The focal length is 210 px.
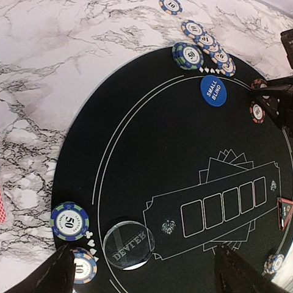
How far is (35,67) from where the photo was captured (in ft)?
0.67

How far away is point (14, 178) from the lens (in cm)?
18.8

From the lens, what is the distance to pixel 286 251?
33.6 centimetres

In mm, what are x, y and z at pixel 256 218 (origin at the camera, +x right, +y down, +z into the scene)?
(188, 121, 302)

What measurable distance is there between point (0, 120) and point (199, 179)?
0.832 feet

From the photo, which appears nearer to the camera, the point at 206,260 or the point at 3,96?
the point at 3,96

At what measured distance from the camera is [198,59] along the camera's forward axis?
26.2 centimetres

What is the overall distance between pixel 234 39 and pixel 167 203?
0.31m

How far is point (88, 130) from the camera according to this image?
0.22 metres

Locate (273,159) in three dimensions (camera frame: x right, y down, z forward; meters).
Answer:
(0.233, 0.023, 0.327)

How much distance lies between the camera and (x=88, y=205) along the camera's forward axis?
0.21m

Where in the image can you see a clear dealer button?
(129,244)

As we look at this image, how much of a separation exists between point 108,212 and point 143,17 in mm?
267

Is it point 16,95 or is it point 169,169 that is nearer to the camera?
point 16,95

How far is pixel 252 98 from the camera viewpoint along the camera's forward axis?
1.031 feet

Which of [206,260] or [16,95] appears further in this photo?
[206,260]

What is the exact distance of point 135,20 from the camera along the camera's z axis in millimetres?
255

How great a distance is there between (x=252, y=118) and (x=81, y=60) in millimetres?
276
